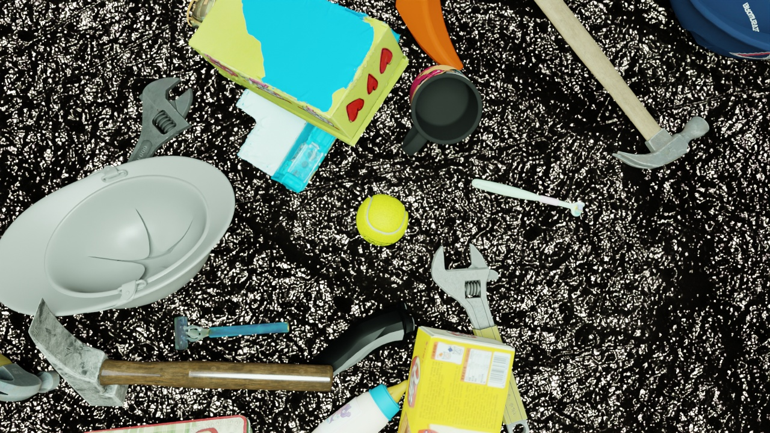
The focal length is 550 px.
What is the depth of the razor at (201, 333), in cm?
70.1
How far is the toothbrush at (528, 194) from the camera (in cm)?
73.5
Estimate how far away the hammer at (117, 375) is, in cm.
61.4
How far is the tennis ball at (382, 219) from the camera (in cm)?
69.6
